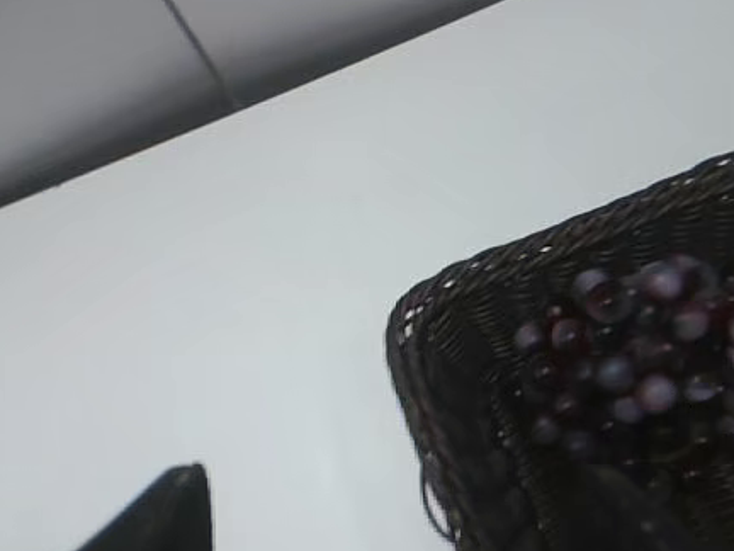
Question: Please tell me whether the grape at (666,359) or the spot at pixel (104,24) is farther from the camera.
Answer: The spot at pixel (104,24)

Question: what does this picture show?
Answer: a dark woven basket holding a bunch of dark grapes sits on a white surface.

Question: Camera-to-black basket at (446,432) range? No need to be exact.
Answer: 0.35 meters

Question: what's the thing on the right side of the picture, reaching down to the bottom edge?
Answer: it's a dark woven basket with grapes in it.

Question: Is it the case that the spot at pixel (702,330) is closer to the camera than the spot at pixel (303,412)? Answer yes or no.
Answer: Yes

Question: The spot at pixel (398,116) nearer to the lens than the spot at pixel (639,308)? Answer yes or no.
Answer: No

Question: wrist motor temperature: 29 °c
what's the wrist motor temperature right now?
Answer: 29 °c

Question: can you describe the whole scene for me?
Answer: a dark woven basket with a bunch of reddish-purple grapes sits on a plain white surface. a grey area with a dark seam runs across the top left corner, and dark gripper tips poke in along the bottom edge.

